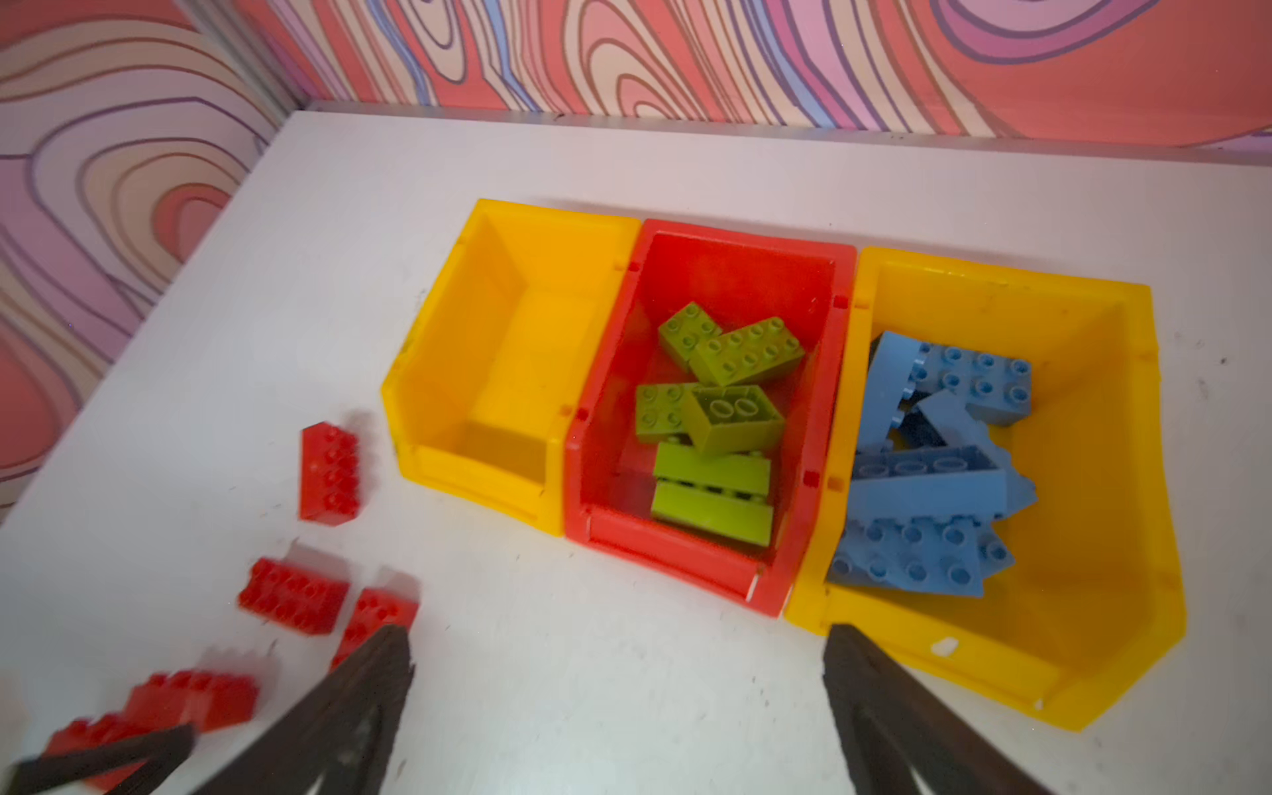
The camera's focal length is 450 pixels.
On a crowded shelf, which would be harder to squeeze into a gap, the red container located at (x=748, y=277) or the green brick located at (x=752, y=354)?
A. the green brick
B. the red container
B
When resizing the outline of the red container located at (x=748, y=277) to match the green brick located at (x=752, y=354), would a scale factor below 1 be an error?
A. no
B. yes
A
